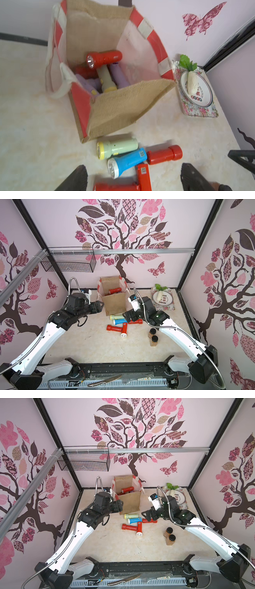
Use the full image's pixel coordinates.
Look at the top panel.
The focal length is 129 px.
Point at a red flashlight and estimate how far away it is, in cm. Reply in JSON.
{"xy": [104, 58], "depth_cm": 39.6}
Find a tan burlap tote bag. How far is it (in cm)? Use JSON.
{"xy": [127, 107], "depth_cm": 28.3}
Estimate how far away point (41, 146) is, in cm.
33.1
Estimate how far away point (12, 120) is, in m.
0.331
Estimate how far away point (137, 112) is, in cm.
36.5
